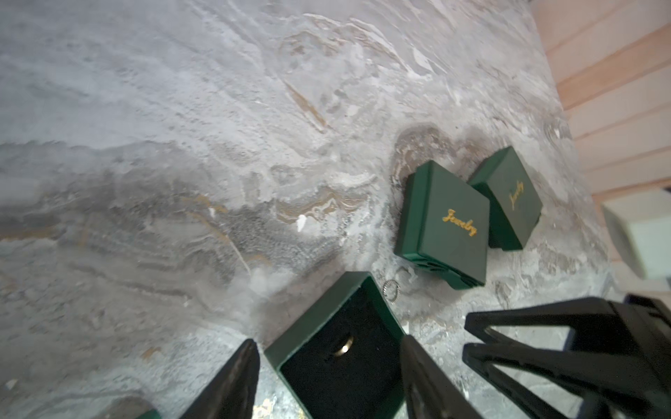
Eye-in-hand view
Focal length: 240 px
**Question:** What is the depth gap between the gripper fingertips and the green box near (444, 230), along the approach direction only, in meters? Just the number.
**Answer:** 0.109

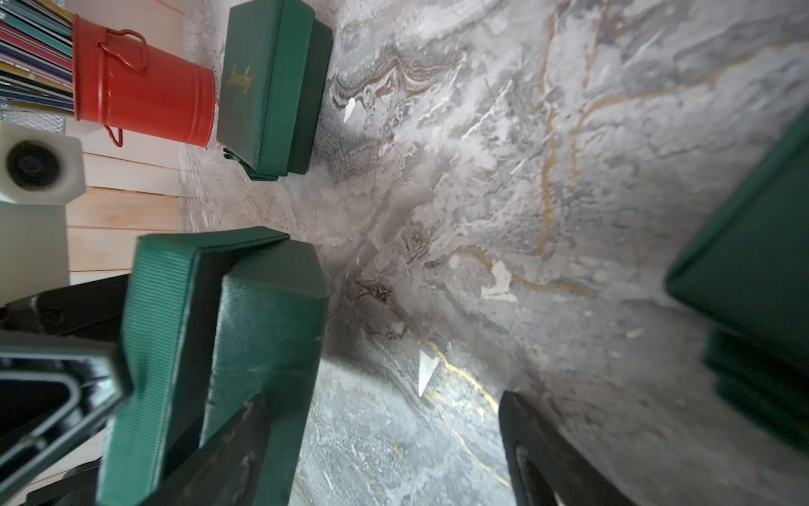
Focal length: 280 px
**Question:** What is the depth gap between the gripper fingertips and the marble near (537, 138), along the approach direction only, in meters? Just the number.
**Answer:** 0.034

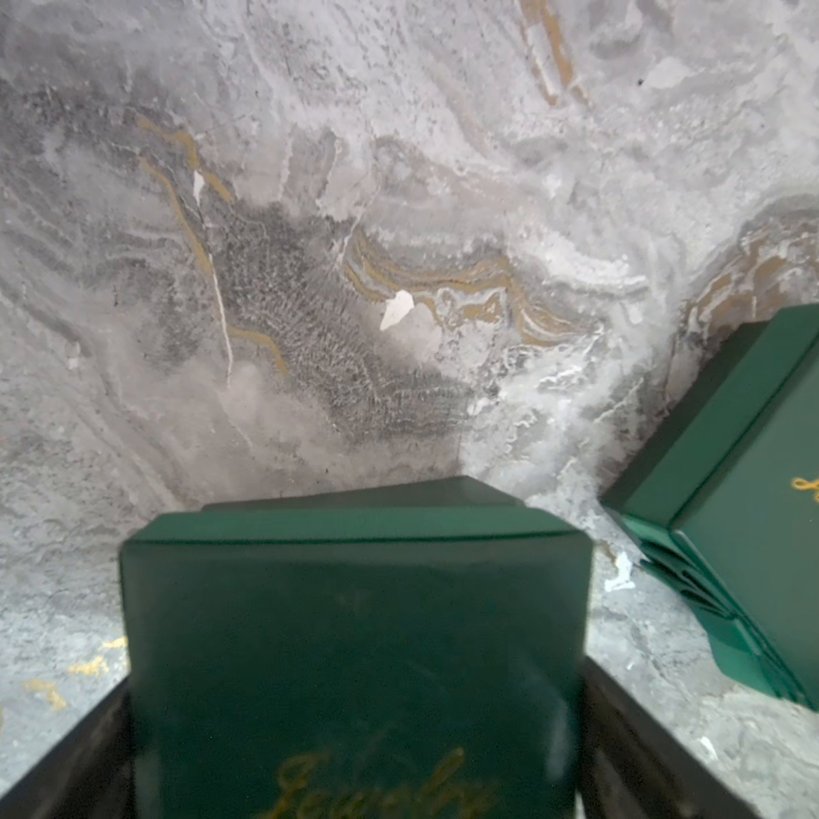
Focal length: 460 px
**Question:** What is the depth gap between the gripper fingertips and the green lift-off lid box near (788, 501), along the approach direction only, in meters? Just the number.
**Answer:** 0.042

